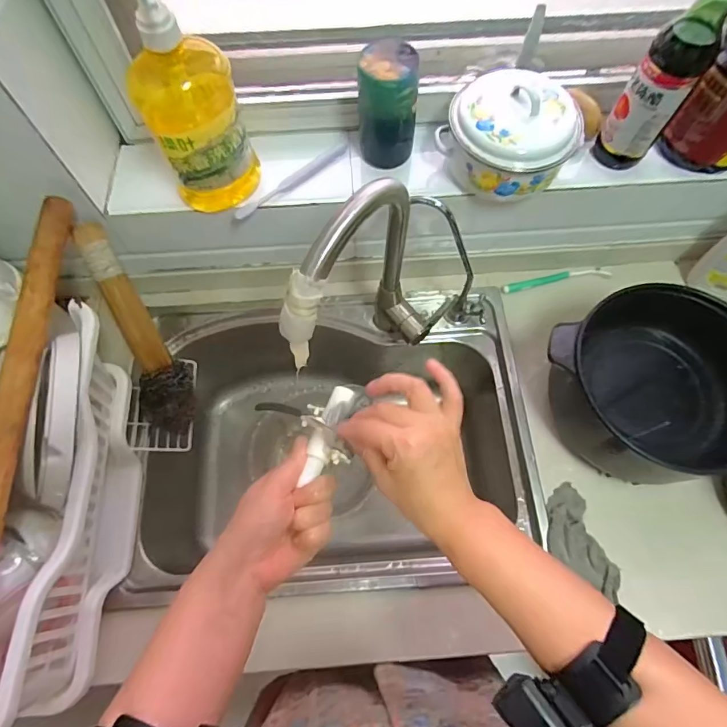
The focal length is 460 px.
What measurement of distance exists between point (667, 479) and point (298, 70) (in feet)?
2.294

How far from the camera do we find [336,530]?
0.797m

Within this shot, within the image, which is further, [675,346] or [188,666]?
[675,346]

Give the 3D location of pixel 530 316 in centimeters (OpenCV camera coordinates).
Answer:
(26.7, -7.5, 72.7)

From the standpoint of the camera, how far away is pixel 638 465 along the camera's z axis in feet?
1.939

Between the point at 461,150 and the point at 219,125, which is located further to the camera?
the point at 461,150

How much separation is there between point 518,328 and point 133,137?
631mm

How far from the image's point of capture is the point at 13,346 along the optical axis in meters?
0.463

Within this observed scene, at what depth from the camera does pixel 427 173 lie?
0.667 meters

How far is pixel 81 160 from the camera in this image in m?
0.564

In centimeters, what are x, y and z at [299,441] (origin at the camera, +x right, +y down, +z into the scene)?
(-5.9, 7.3, 42.2)

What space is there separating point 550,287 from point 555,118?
28.1 centimetres

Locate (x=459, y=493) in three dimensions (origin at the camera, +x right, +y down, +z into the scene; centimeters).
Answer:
(7.7, 10.4, 36.6)

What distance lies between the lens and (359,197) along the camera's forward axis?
0.394 metres

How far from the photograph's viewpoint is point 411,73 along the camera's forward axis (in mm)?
519

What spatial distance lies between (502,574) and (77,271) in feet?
2.366

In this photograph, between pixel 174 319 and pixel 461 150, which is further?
pixel 174 319

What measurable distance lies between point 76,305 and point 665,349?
760mm

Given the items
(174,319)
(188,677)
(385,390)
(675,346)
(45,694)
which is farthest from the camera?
(174,319)

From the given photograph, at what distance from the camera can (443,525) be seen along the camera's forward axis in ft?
1.177

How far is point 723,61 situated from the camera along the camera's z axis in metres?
0.546

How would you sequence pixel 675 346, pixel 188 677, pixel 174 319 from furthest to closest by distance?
pixel 174 319 → pixel 675 346 → pixel 188 677

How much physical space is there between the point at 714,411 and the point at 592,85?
0.474 metres
